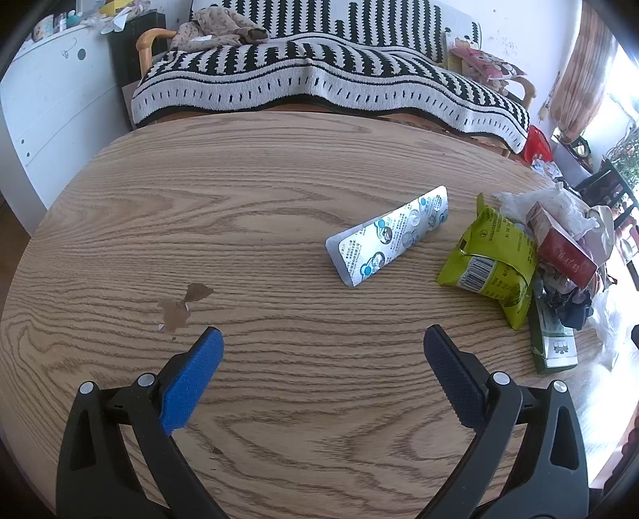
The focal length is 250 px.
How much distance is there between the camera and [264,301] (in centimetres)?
15.3

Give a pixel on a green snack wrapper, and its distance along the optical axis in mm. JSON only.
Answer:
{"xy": [493, 263], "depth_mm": 150}

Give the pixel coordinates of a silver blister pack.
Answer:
(389, 236)

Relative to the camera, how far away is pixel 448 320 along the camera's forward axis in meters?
0.159

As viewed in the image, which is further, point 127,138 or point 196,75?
point 196,75

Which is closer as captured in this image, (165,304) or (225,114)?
(165,304)

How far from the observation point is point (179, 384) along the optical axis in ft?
0.197

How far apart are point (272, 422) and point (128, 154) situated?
36.7 centimetres

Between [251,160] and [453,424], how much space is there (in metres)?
0.295

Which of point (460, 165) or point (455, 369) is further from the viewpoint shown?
point (460, 165)

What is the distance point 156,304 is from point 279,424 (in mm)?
111

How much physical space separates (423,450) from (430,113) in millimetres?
845

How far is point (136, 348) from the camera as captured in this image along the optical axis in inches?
4.69

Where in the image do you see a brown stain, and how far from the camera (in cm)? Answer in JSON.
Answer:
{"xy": [182, 305], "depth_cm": 14.2}

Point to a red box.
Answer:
(564, 253)

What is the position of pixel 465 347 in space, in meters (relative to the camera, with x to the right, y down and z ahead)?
(0.105, 0.063, 0.147)

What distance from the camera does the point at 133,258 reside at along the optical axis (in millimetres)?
156

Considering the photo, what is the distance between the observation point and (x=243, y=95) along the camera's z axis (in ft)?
2.127

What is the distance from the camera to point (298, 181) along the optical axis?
228mm

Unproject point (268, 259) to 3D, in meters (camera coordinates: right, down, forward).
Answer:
(-0.037, 0.000, 0.172)

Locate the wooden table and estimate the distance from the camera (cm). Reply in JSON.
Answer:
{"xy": [239, 208], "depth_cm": 19.9}

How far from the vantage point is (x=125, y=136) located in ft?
0.915
